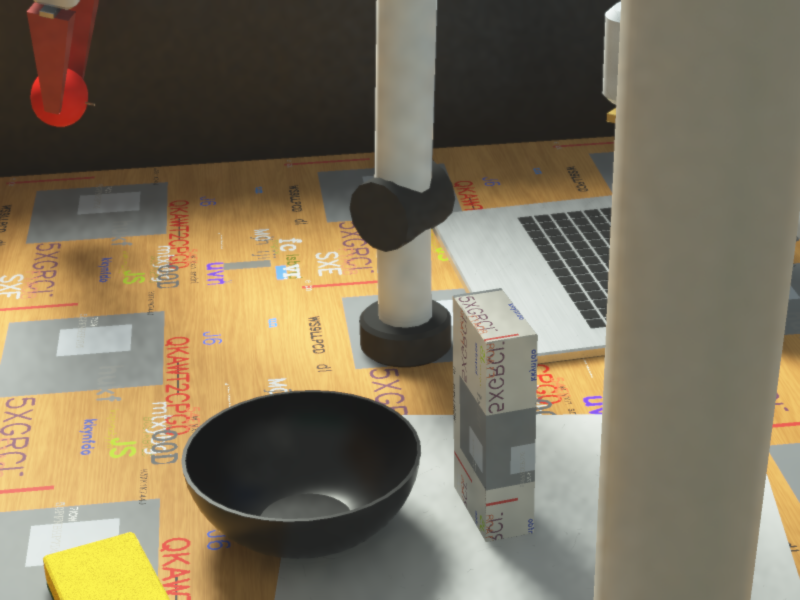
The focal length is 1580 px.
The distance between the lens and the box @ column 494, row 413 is 1.18 m.
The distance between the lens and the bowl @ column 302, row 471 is 1.30 m.
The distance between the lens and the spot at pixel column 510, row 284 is 1.60 m.
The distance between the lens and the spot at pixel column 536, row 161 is 1.91 m.
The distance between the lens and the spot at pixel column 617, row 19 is 0.98 m.
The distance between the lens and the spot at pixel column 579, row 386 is 1.44 m.
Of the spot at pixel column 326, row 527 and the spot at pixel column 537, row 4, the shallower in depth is the spot at pixel column 326, row 527.
